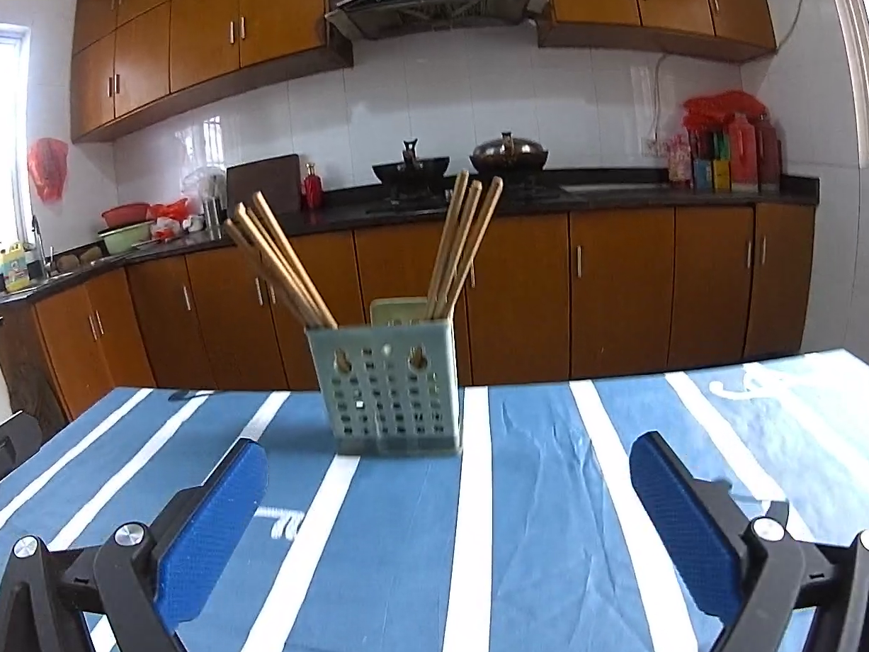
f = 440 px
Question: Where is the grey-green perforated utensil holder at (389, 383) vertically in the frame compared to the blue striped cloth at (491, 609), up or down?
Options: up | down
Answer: up

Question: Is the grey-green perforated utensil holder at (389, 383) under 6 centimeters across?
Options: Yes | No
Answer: No

